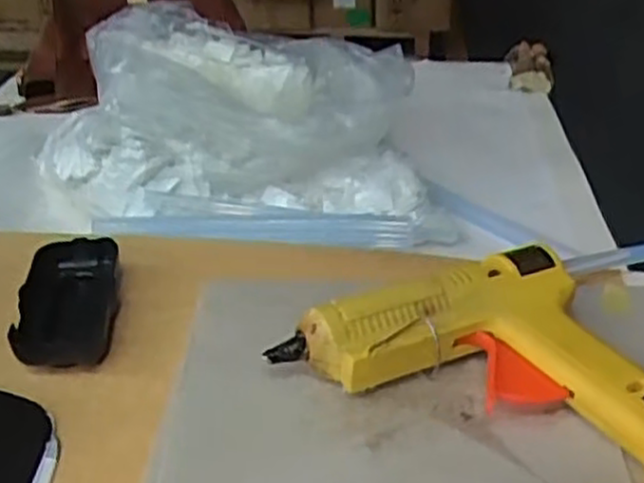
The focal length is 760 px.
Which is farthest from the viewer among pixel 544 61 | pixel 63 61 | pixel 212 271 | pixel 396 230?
pixel 544 61

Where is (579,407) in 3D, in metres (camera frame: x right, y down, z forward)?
(0.131, 0.085, 0.388)

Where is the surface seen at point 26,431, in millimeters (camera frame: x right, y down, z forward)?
(-147, 94, 381)

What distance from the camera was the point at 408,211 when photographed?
0.676m

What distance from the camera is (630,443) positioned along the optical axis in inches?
14.46

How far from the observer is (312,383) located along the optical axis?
41.2cm

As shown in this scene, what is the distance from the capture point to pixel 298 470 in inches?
14.17

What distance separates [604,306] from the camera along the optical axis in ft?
1.569

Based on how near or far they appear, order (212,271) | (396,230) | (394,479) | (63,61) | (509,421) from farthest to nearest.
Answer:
(63,61) → (396,230) → (212,271) → (509,421) → (394,479)

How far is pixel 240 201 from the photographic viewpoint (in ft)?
2.176

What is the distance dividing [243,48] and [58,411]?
460 millimetres

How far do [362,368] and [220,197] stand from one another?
0.308m

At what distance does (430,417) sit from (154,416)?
0.466ft

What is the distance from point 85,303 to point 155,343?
0.058 m

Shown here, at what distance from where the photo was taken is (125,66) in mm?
715

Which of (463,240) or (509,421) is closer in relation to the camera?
(509,421)

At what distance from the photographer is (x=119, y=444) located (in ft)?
1.249

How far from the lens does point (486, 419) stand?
1.292 ft

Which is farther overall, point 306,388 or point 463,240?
point 463,240

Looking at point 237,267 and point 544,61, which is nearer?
point 237,267

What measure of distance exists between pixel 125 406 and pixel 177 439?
0.041m

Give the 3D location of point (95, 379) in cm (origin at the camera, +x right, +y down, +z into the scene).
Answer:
(-12.6, 7.7, 42.7)

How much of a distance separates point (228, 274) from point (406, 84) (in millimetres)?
308
